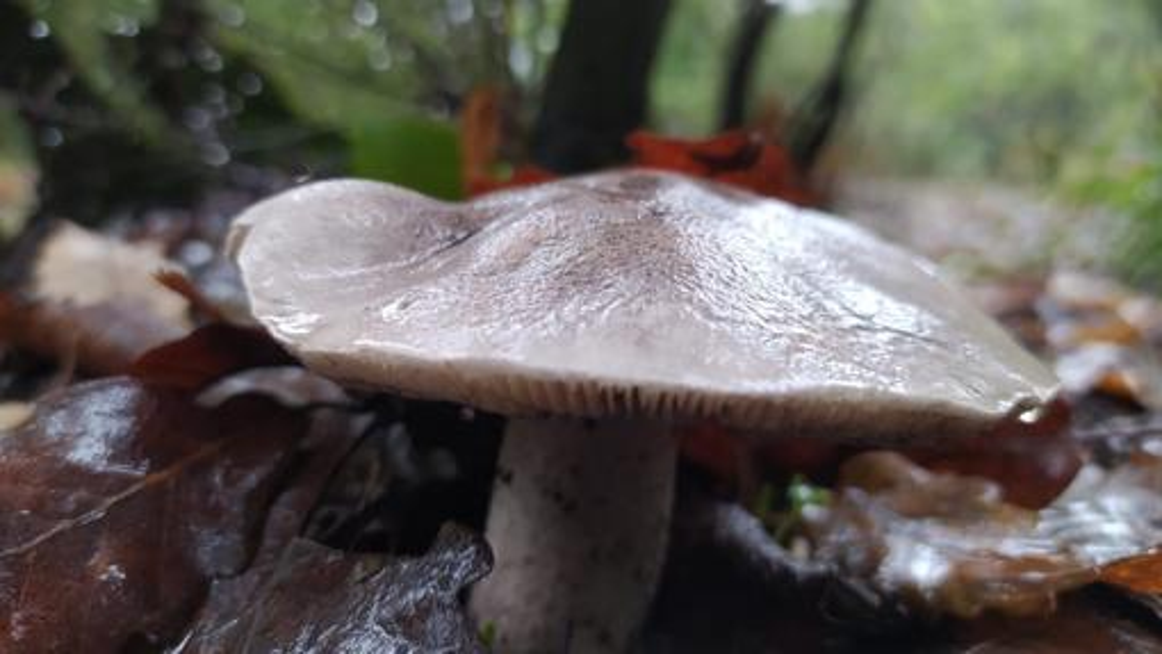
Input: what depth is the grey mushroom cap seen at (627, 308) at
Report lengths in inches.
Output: The grey mushroom cap seen at (627, 308) sits about 6.8 in away.
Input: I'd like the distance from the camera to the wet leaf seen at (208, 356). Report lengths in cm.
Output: The camera is 20.7 cm from the wet leaf seen at (208, 356).
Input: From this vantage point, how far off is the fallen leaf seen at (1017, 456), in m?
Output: That's 0.228 m.
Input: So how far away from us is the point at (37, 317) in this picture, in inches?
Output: Depth: 9.6 in.
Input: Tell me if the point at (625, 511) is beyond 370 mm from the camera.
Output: No.
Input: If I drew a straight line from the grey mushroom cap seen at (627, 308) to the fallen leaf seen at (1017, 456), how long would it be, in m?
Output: Looks like 0.085 m.
